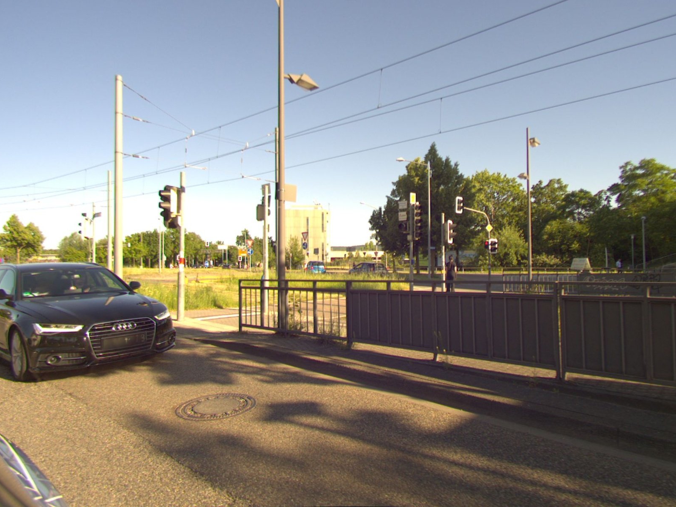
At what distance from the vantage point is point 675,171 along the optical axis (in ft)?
201

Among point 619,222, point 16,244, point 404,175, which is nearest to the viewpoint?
point 619,222

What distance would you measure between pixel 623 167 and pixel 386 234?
4317 centimetres

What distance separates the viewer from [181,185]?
1009 cm

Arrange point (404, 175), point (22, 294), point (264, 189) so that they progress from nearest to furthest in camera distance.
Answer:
point (22, 294) < point (264, 189) < point (404, 175)

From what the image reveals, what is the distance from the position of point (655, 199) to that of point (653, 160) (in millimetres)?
5898

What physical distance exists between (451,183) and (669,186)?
38.6m

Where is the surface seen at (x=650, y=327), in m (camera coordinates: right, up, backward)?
(2.73, -0.63, -3.58)

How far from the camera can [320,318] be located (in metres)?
10.8

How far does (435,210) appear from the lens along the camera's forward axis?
131 ft

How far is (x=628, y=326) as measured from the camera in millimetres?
3661

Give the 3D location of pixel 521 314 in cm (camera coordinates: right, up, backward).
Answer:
(189, -61, -427)

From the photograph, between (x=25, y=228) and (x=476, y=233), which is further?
(x=25, y=228)

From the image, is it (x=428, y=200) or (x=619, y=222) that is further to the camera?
(x=428, y=200)

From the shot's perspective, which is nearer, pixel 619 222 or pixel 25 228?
pixel 619 222

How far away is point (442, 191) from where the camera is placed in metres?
37.2

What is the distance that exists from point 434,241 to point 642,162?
41706mm

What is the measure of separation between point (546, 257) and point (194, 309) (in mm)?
58409

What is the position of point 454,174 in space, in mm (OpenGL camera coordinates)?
(10919, 7149, -39023)

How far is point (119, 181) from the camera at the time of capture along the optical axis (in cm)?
1752

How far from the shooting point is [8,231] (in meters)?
78.7

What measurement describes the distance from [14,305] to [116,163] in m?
13.1

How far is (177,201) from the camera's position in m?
10.2
